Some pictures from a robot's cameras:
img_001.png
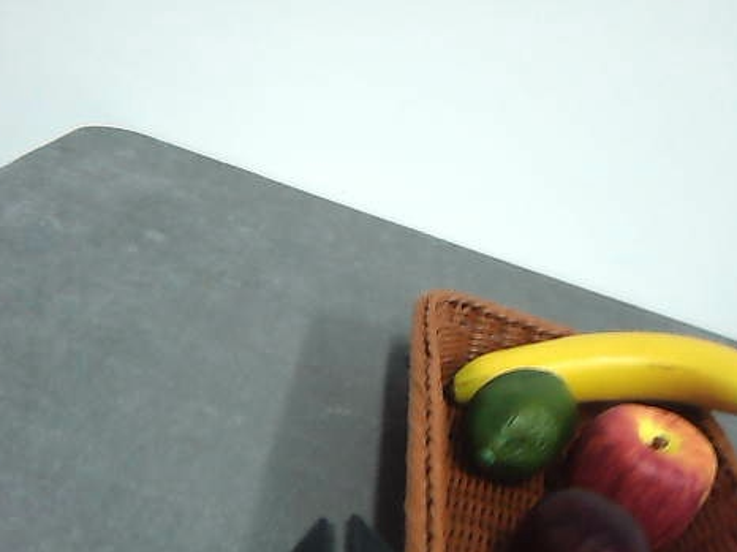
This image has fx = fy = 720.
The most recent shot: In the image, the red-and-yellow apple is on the right.
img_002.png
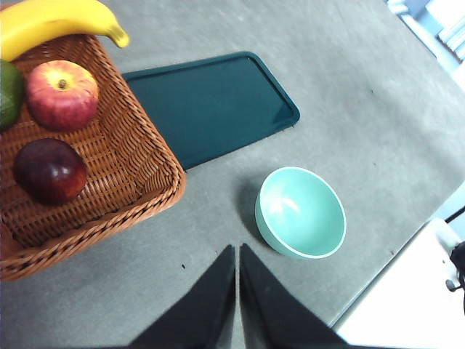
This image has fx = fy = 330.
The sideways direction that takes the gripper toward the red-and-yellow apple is left.
